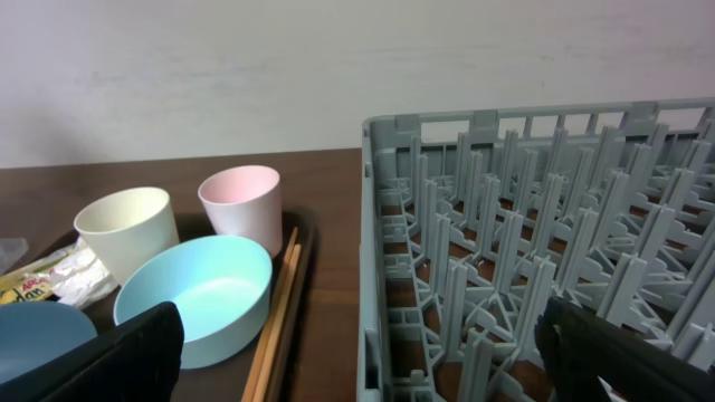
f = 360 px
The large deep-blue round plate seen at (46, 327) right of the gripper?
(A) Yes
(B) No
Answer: (B)
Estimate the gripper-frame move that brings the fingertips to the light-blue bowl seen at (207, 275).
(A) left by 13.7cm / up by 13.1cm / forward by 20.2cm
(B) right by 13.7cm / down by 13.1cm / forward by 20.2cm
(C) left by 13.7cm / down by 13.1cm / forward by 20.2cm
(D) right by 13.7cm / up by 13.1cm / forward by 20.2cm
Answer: (C)
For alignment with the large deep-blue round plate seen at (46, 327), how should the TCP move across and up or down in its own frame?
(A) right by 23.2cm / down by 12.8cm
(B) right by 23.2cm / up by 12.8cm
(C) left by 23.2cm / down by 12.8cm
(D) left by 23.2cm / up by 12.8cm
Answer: (C)
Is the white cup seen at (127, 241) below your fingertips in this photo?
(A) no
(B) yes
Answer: (A)
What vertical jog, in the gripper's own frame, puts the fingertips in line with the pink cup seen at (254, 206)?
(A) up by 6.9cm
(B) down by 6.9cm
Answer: (B)
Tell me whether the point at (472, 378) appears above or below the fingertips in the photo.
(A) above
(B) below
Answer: (B)
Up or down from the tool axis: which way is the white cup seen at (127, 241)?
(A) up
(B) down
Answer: (B)
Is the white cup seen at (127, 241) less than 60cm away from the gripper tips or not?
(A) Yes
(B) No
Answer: (A)
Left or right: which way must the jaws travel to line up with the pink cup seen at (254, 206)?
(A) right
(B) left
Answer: (B)
